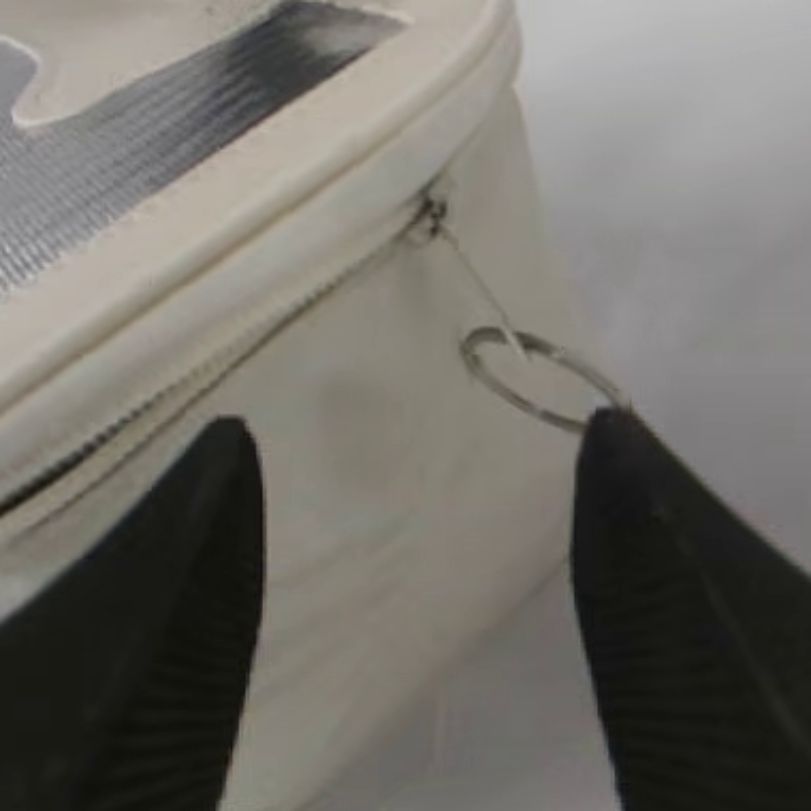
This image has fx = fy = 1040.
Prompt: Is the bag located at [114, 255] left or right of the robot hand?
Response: Left, judging by the image.

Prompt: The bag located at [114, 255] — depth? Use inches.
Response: The camera is 5.3in from the bag located at [114, 255].

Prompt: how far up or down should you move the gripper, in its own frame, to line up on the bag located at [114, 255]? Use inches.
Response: Go 0.8in up.

